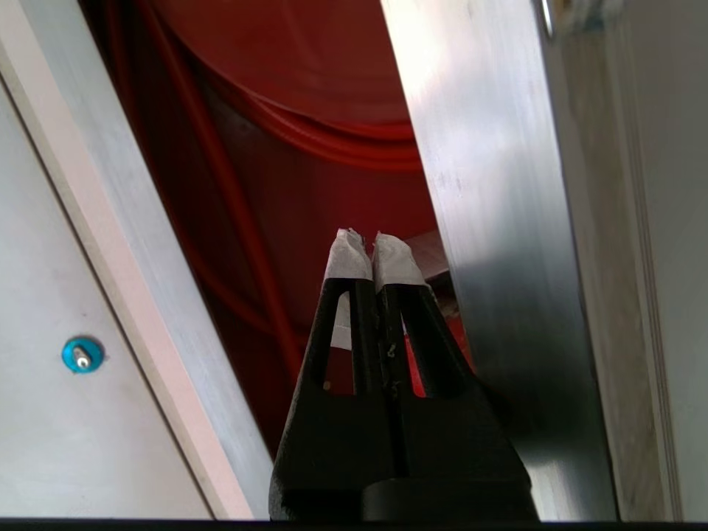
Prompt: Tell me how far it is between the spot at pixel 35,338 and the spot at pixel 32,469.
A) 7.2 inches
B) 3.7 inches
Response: A)

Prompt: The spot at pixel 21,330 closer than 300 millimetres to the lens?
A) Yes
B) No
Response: B)

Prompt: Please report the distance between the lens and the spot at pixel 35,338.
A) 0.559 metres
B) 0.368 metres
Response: A)

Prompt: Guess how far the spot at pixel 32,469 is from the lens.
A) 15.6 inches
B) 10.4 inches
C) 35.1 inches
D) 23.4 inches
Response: D)

